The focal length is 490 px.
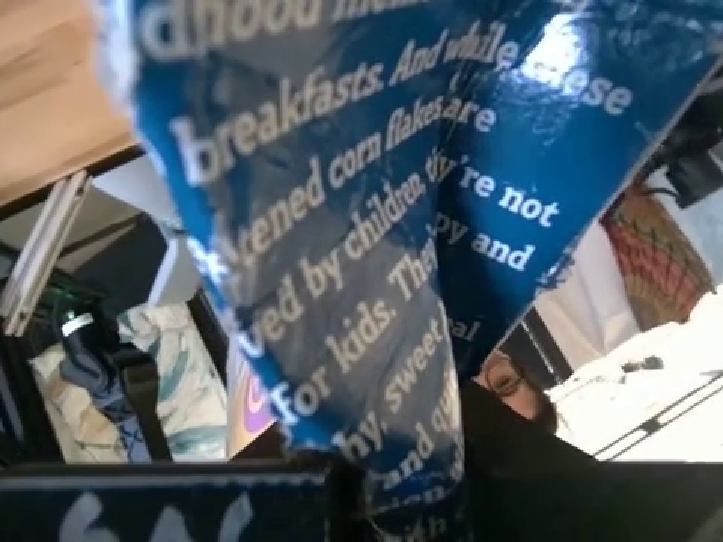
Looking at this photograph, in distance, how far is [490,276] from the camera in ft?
0.338

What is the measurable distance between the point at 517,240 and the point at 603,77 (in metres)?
0.033

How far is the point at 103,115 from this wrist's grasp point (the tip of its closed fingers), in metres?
0.366

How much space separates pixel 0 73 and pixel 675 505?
15.36 inches

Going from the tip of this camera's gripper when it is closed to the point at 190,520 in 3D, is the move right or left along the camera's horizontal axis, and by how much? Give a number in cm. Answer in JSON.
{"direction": "left", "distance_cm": 1.8}

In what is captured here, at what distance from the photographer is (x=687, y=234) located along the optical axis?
334.8 centimetres

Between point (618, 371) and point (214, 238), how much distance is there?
12.179ft

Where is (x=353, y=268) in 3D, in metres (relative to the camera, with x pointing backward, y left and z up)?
(-0.064, 0.001, 0.000)

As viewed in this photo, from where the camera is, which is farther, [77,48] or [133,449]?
[133,449]

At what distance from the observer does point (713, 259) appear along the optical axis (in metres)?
3.272

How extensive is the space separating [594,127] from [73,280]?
2.049ft

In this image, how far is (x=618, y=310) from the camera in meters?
3.315

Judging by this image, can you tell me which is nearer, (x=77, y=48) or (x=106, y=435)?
(x=77, y=48)

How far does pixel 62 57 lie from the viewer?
1.025 ft

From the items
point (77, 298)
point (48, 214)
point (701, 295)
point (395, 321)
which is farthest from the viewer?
point (701, 295)

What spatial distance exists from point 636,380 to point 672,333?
0.392 metres

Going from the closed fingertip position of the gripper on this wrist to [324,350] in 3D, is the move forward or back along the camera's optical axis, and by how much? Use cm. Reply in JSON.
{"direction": "back", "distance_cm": 5.2}

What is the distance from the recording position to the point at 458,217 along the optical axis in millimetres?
103

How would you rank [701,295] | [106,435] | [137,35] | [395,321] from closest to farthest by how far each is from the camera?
1. [137,35]
2. [395,321]
3. [106,435]
4. [701,295]

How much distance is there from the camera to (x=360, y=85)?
0.065 m

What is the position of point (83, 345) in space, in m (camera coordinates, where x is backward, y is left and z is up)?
(-0.605, 0.355, -0.095)

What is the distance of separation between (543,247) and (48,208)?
1.440 ft

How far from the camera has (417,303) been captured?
73mm

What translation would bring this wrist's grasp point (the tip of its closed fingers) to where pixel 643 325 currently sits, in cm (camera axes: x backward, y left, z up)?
(-317.0, -185.4, -34.4)

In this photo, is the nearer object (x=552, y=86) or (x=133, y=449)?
(x=552, y=86)

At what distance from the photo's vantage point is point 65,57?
31.4cm

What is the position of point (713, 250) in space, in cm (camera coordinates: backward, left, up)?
(-327.9, -230.4, 13.2)
